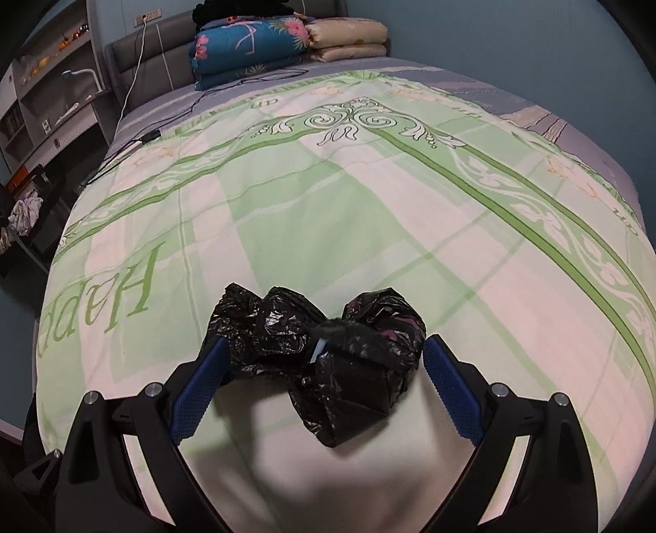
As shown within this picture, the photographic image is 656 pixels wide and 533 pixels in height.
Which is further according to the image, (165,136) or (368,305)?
(165,136)

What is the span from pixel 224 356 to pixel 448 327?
12.6 cm

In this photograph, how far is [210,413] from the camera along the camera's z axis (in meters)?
0.11

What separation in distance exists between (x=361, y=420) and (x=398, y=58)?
1.96 metres

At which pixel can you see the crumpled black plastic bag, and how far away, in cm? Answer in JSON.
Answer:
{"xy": [328, 353], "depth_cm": 10.1}

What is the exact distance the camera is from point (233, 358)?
0.12 m

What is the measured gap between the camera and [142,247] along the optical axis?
8.18 inches

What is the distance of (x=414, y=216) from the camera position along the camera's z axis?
0.648ft

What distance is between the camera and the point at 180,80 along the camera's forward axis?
3.582 ft

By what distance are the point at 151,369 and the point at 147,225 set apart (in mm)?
176

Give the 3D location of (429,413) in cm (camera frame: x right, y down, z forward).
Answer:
(5.4, 7.8, 11.0)

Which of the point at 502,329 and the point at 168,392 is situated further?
the point at 502,329

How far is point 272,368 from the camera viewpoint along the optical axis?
0.12 metres

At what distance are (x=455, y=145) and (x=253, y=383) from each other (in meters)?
0.34

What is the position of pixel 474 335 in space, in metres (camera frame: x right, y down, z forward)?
(0.090, 0.042, 0.131)

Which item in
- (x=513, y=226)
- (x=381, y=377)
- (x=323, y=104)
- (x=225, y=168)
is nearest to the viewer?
(x=381, y=377)

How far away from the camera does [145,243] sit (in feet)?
0.69

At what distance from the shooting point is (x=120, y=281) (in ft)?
0.59
